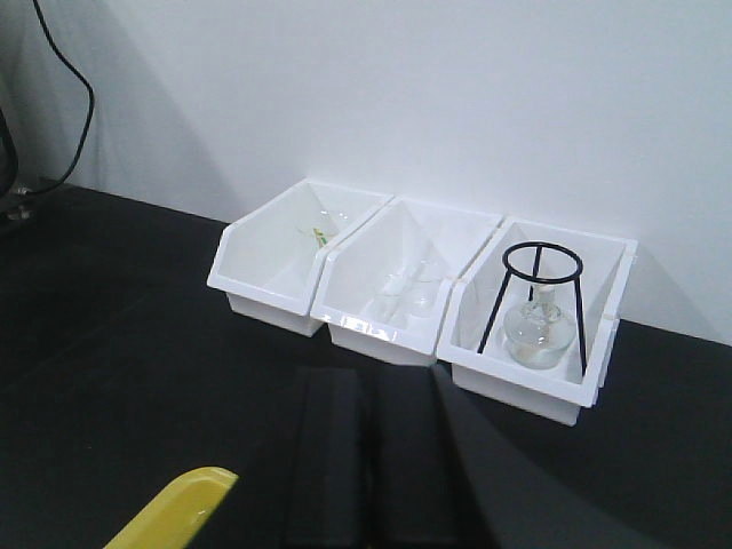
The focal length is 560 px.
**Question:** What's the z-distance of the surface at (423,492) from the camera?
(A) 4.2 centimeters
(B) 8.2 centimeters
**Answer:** (B) 8.2 centimeters

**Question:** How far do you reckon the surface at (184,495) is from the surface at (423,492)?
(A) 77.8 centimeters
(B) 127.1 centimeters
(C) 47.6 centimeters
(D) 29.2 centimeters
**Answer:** (C) 47.6 centimeters

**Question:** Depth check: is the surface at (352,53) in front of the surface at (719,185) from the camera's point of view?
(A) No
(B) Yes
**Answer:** (A) No

